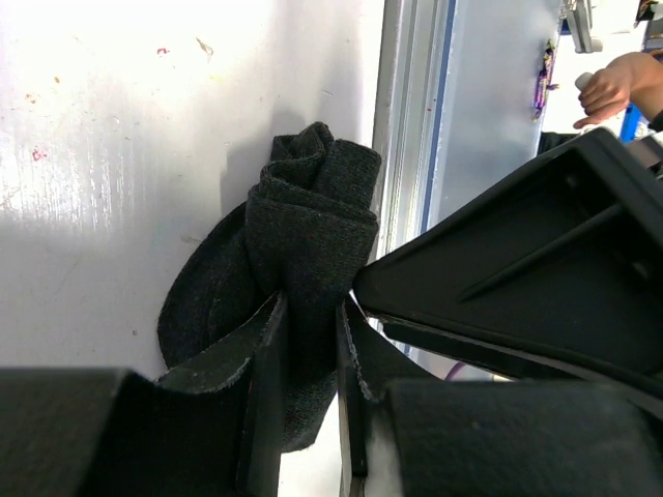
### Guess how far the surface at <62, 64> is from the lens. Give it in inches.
~3.5 in.

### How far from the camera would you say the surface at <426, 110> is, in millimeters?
~257 mm.

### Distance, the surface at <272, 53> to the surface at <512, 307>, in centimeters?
~11.5 cm.

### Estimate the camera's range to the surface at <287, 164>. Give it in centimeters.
~13.1 cm.

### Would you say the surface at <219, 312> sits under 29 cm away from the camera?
Yes.

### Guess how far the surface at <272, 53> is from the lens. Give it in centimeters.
~14.2 cm.

